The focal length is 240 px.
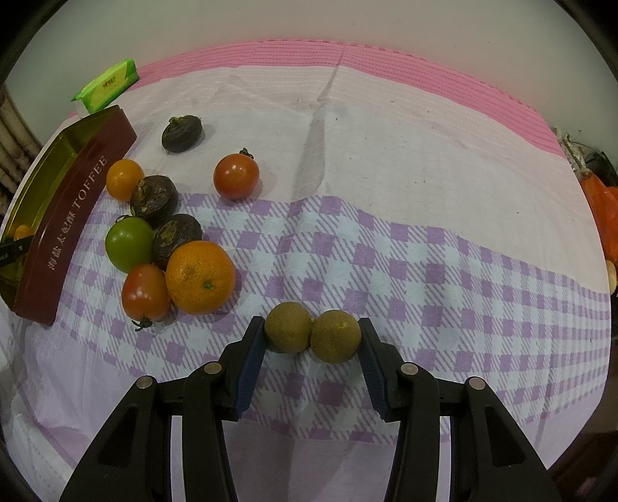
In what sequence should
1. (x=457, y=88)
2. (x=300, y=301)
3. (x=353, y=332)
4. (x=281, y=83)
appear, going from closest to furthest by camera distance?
(x=353, y=332) → (x=300, y=301) → (x=281, y=83) → (x=457, y=88)

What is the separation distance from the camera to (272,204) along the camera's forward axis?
157mm

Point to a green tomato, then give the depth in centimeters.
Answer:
[129,243], 11.2 centimeters

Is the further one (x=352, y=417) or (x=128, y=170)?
(x=128, y=170)

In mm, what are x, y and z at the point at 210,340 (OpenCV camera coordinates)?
(-57, 45, 122)

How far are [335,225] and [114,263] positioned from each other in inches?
5.69

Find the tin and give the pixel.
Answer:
[73, 216]

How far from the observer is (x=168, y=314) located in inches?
4.98

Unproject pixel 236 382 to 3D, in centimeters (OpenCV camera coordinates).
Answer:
(-2.5, 4.1, 7.1)

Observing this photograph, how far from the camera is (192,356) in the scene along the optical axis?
118 millimetres

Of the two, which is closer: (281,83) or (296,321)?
(296,321)

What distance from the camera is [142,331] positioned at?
0.121 meters

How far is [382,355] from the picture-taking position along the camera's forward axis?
86 mm

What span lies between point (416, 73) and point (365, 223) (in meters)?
0.326

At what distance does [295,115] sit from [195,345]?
0.685 ft

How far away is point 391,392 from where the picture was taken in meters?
0.068

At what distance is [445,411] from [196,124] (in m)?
0.254

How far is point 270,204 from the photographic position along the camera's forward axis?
0.157m

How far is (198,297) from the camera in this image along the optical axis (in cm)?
10.6

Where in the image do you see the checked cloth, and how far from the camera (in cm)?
(386, 251), 14.4 cm
